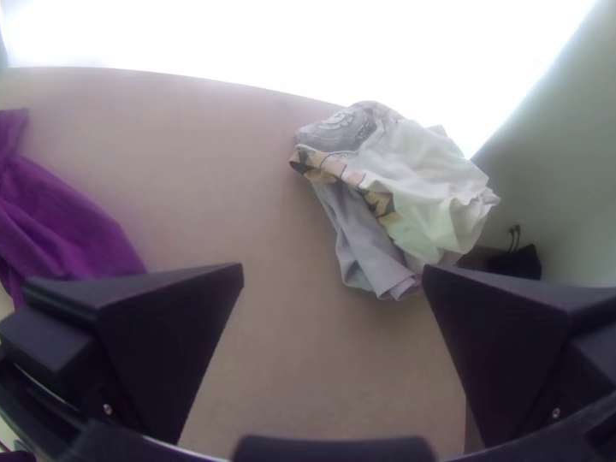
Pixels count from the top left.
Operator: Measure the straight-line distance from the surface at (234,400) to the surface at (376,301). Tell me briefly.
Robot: I'd say 21.5 centimeters.
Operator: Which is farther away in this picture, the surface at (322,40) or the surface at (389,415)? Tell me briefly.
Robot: It's the surface at (322,40).
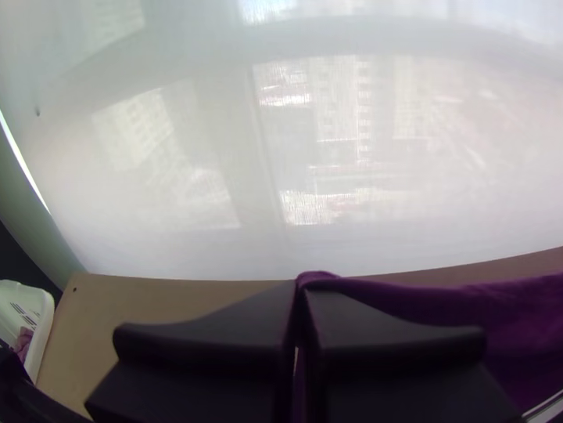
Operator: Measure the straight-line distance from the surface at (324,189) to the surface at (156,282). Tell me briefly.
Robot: I'd say 28.0 centimeters.
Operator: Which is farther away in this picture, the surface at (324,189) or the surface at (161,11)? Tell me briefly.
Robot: It's the surface at (324,189).
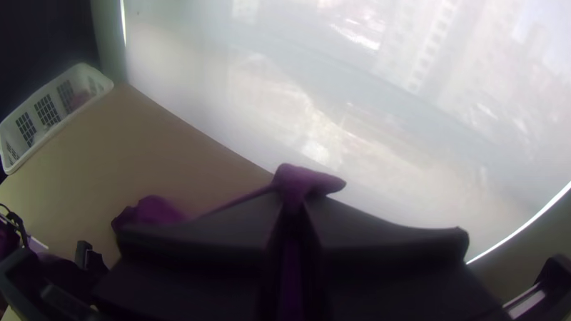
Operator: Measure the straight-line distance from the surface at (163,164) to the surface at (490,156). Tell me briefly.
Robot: I'd say 84.9 centimeters.
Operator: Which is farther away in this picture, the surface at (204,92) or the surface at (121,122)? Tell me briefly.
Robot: It's the surface at (204,92).
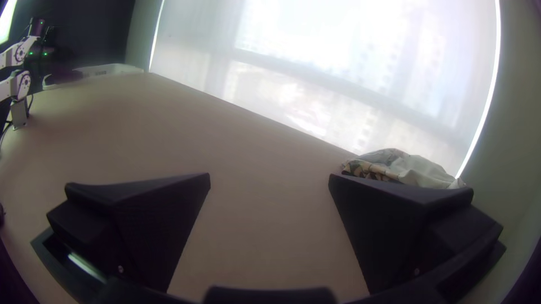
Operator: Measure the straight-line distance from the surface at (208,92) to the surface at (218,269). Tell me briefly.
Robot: I'd say 91.9 centimeters.
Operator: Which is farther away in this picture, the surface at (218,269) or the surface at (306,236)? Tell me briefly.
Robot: It's the surface at (306,236).
